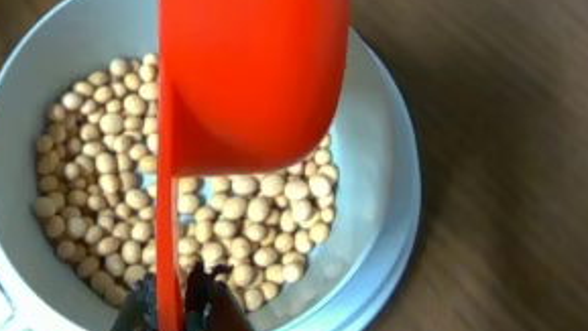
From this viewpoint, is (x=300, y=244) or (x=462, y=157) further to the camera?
(x=462, y=157)

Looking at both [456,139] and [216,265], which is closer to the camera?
[216,265]

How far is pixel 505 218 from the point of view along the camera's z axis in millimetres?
274

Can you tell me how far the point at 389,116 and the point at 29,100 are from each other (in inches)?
4.34

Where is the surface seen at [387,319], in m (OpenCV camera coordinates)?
(0.032, 0.056, 0.259)

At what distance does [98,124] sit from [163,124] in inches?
5.29

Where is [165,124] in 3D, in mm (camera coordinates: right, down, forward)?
(-19, -6, 95)

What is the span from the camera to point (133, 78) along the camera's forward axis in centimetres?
22.7

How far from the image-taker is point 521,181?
278 millimetres

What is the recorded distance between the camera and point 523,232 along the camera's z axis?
10.71 inches

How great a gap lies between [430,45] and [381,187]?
125 mm

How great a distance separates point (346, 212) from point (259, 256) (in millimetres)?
30

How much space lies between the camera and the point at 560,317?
0.26 metres

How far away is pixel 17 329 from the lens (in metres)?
0.23

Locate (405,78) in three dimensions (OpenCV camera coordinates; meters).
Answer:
(0.045, -0.037, 0.289)

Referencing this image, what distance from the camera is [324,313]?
0.22 m

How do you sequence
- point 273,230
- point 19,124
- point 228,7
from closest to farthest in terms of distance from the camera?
1. point 228,7
2. point 19,124
3. point 273,230

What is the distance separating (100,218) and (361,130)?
0.09 meters

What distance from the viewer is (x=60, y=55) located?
205mm

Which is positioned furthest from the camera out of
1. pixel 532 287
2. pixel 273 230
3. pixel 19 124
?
pixel 532 287

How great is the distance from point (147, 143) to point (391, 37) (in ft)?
0.41

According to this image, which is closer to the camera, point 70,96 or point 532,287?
point 70,96

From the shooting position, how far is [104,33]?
0.701 ft
